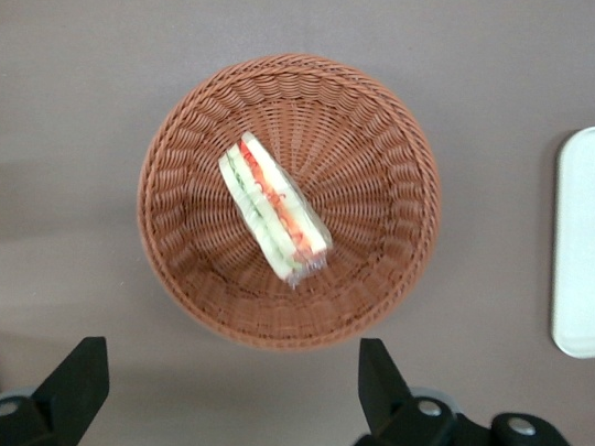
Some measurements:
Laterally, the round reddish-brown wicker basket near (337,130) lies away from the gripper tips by 0.08 meters right.
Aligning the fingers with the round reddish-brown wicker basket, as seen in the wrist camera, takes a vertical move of 0.08 meters up.
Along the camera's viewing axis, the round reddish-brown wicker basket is 0.44 meters out.
